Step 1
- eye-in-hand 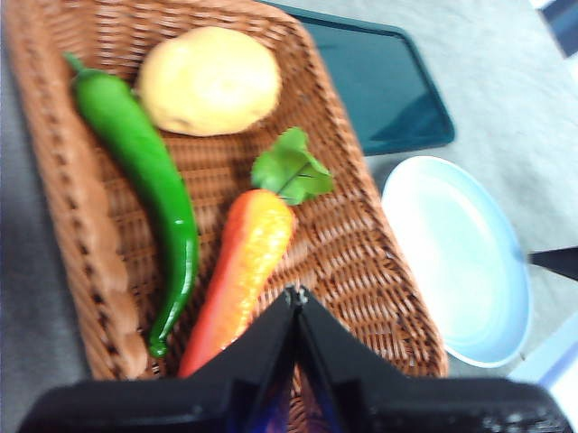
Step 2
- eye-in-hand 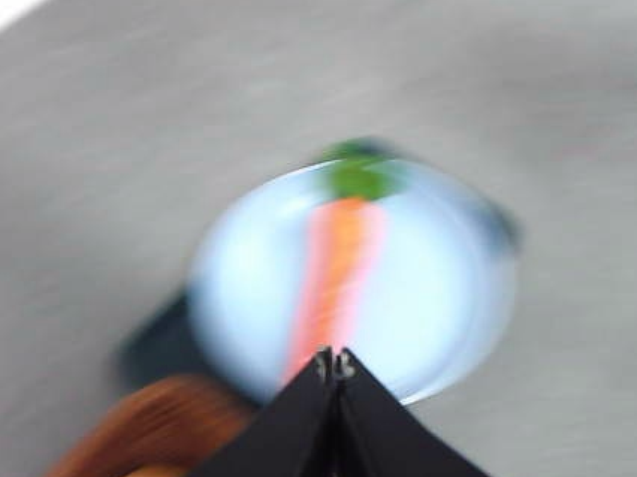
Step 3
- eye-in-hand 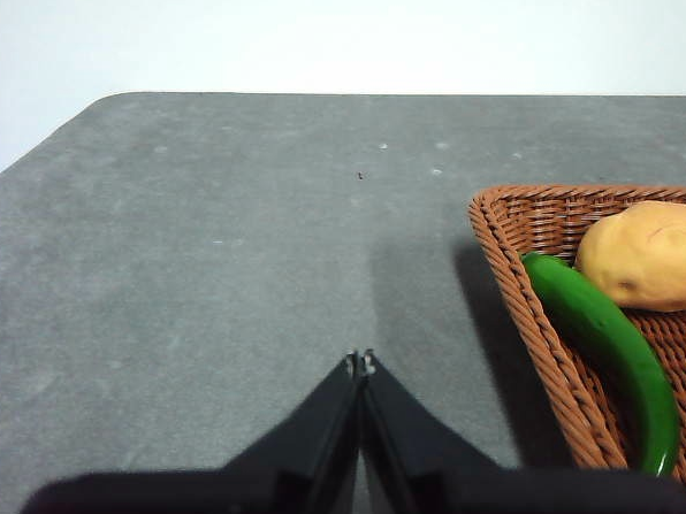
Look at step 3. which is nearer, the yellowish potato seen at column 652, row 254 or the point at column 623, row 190 the yellowish potato seen at column 652, row 254
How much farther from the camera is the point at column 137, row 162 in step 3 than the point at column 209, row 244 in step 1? 0.262 m
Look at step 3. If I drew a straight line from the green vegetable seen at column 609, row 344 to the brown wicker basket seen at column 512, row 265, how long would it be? 0.060 m
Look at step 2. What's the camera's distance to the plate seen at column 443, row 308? 0.466 m
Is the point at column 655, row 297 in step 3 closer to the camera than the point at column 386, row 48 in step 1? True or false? true
